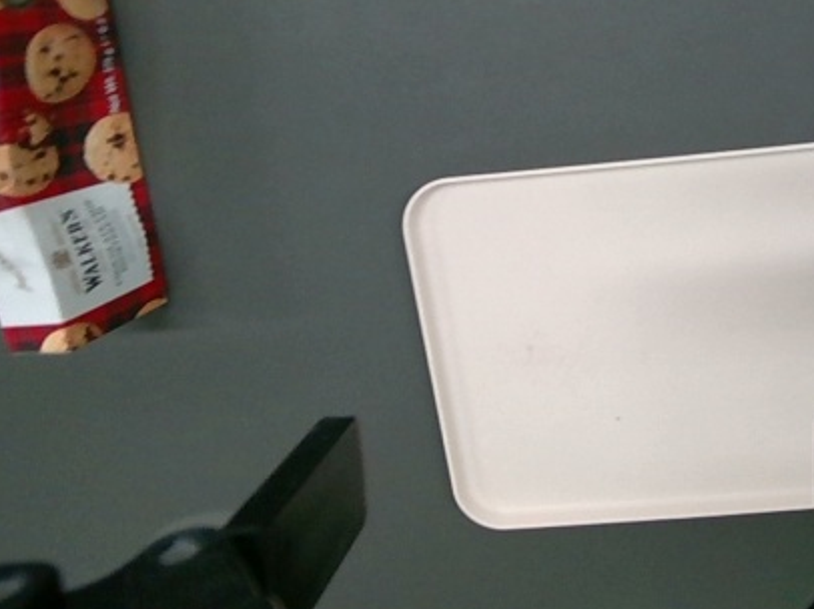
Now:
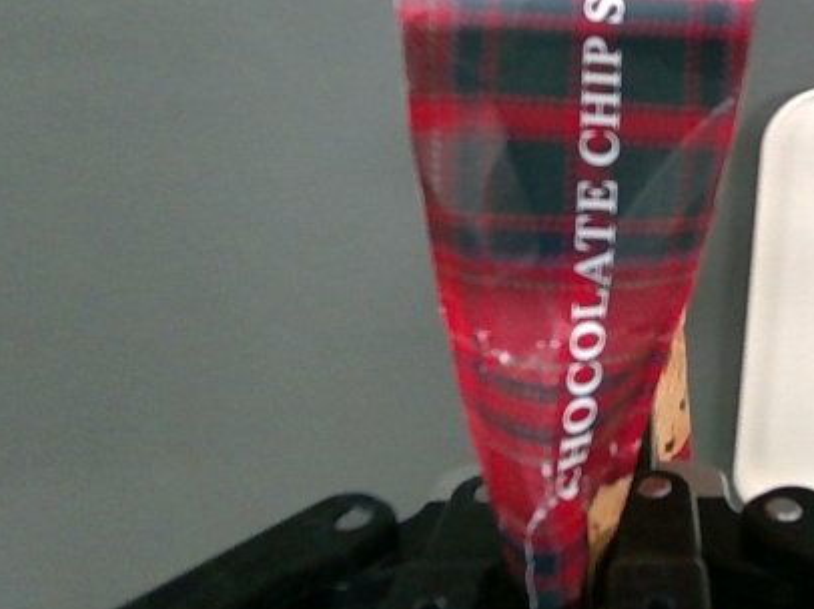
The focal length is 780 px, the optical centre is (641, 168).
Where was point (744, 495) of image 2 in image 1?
[474, 515]
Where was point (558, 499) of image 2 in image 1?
moved
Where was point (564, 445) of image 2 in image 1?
moved
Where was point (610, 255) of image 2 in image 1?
out of view
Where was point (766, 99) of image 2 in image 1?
[408, 191]
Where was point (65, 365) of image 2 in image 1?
out of view
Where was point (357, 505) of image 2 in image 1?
on the gripper
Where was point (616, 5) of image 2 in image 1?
out of view
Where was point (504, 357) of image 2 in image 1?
moved
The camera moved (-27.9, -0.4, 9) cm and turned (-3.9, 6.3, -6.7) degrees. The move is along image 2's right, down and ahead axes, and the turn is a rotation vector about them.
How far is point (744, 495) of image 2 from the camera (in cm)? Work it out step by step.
In image 1: (474, 515)
Lens distortion: small
With the camera's turn undone = (474, 515) rotated by (3.9, -6.3, 6.7) degrees = (351, 437)
Shift in x = 351 - 744 = -393 px
Pixels from centre = 351 - 641 = -290 px
Depth = (focal length * move right - pixels from centre * move ahead) / shift = (780 * (-27.9) - (-290) * 9) / (-393) = (-21762 - (-2610)) / (-393) = -19152 / (-393) = 48.7 cm
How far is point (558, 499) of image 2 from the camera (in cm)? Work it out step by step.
In image 1: it moved, so can't triangulate
Depth: about 8.4 cm
